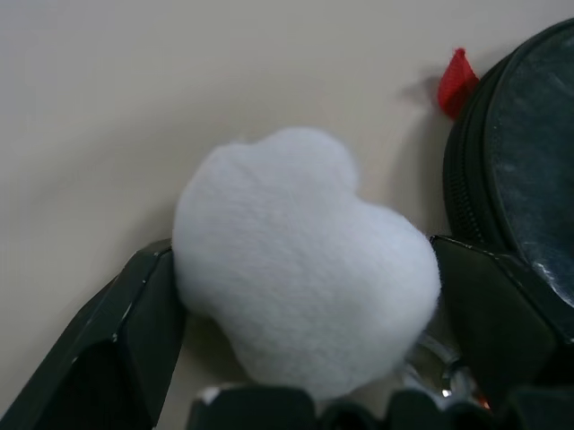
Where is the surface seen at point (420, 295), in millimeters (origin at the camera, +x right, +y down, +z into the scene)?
(29, 17, 77)

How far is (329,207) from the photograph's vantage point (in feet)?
0.249

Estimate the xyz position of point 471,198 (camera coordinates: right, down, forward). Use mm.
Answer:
(57, -5, 108)

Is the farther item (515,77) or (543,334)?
(515,77)

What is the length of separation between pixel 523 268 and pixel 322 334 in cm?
4.4

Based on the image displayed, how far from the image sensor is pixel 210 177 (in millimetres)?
80

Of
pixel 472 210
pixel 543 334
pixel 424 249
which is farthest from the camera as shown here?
pixel 472 210

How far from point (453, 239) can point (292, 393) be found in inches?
2.35

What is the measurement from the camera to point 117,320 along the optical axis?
61 mm

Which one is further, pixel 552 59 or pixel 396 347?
pixel 552 59

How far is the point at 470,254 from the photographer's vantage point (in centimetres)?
8.3

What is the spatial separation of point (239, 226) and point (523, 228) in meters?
0.084

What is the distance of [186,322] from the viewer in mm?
94

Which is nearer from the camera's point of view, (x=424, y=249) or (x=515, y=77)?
(x=424, y=249)

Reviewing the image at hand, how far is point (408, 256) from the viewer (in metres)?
0.078

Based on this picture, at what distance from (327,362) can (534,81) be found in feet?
0.412

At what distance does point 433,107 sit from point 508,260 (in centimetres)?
9.0

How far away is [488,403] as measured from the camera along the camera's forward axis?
2.91 inches

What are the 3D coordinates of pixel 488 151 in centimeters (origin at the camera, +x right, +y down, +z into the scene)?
(6.2, -2.0, 10.8)

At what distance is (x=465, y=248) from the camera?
0.085 metres

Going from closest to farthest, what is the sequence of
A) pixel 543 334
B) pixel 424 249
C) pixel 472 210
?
1. pixel 543 334
2. pixel 424 249
3. pixel 472 210

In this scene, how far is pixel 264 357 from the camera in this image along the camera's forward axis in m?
0.073

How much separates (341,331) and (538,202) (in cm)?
8.1
